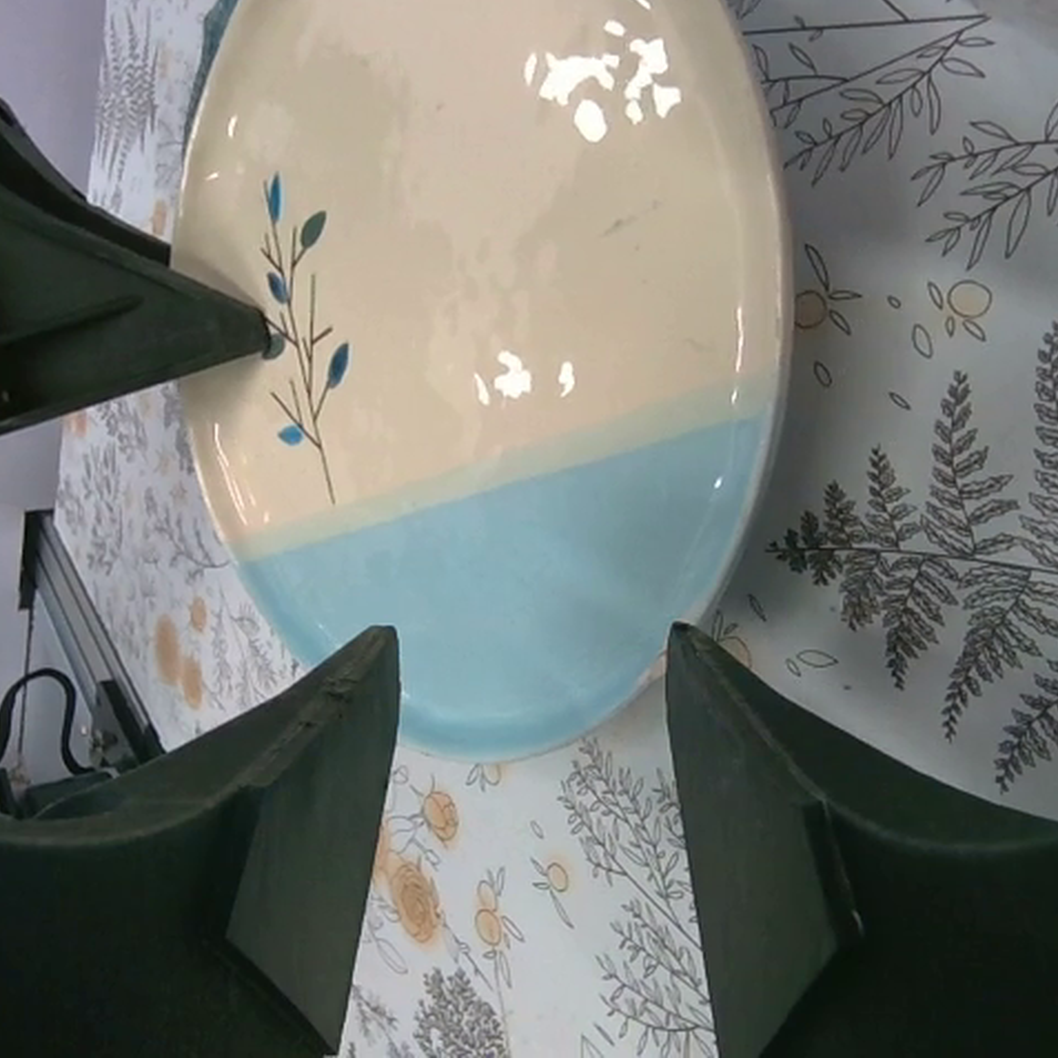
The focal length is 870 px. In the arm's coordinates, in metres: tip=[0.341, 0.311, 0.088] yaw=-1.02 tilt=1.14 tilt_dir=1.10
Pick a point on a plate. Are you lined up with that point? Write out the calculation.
Plate: pixel (497, 214)
Spot straight below the gripper: (767, 624)
Offset right in the image: about -0.032 m
Offset up in the image: about 0.088 m
Image right, in the arm's axes = (cos(yaw), sin(yaw)) = (cos(-1.02), sin(-1.02)) = (0.523, -0.852)
Image up, in the arm's axes = (-sin(yaw), cos(yaw)) = (0.852, 0.523)
Move = offset right * image right + offset up * image up = -0.032 * (0.523, -0.852) + 0.088 * (0.852, 0.523) = (0.058, 0.073) m
New position = tip + move = (0.341, 0.311) + (0.058, 0.073) = (0.399, 0.384) m
Distance to move = sqrt(0.058^2 + 0.073^2) = 0.093 m
Lined up (within 0.02 m)? 0.093 >= 0.02, so no
